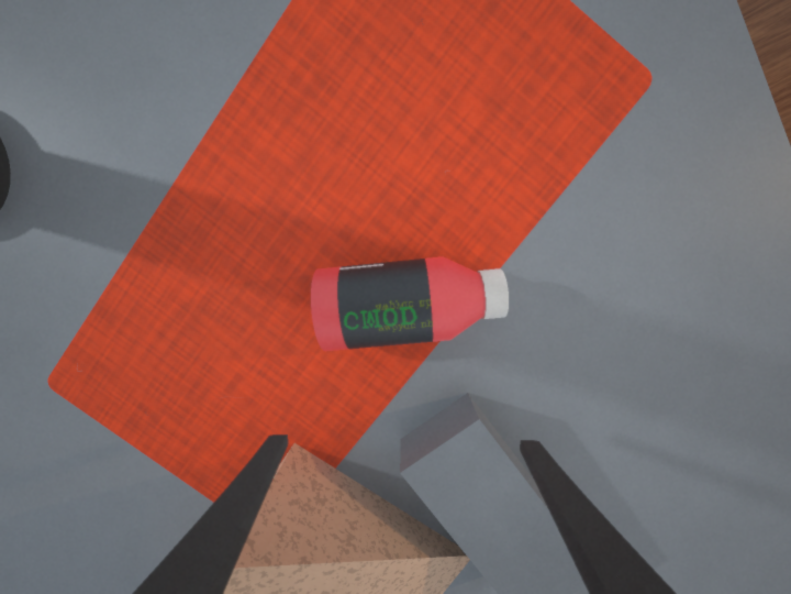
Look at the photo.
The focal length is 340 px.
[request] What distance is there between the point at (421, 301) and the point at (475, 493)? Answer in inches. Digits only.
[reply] 5.1
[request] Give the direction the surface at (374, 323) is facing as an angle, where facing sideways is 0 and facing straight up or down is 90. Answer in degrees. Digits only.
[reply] 75
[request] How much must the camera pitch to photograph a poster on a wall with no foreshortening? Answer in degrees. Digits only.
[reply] 82
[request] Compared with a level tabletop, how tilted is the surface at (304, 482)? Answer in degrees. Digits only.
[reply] 90
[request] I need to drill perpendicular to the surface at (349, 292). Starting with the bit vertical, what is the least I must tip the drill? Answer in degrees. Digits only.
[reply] 28
